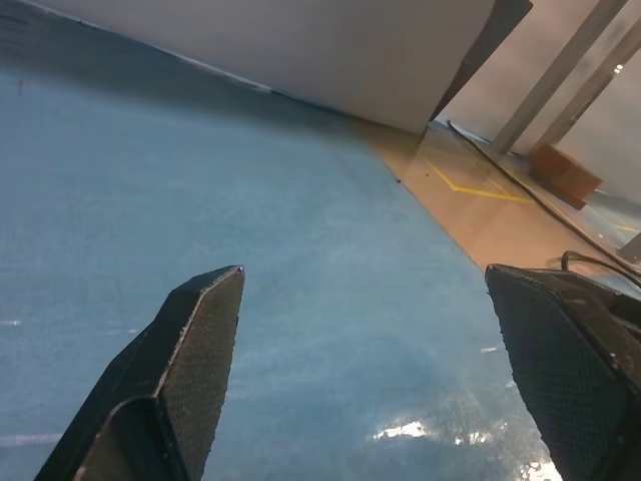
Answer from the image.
Q: Tell me the distance between the camera and the surface at (26, 419). I need it in millimetres.
A: About 124 millimetres
Q: Would you say the surface at (176, 303) is behind the surface at (189, 245), depth-wise, from the camera's view?
A: Nope
Q: Please give distance of the surface at (189, 245) from the surface at (176, 303). I need it in millimetres.
A: About 150 millimetres
Q: Compare the depth of the surface at (257, 222) and the surface at (14, 295). Which is farther?
A: The surface at (257, 222)
Q: Of the surface at (554, 378) and the surface at (359, 375), which one is farther from the camera?
A: The surface at (359, 375)
Q: What's the 3D distance the surface at (359, 375) to the surface at (257, 222)? I need it in millimetres.
A: About 122 millimetres
